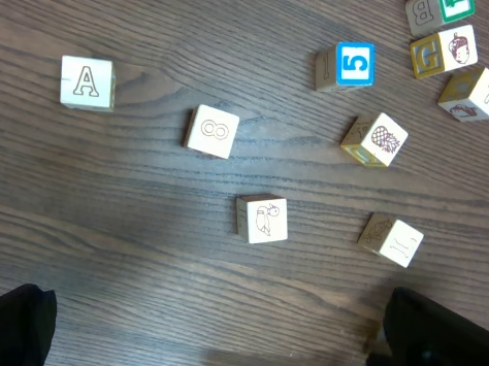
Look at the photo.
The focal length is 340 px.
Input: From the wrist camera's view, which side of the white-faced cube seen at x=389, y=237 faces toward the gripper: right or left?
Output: Left
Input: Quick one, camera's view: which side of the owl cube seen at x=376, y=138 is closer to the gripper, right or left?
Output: Left
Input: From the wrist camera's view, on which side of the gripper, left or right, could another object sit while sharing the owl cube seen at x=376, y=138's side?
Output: Right
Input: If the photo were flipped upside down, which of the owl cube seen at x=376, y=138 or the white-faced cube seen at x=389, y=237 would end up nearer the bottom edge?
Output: The owl cube
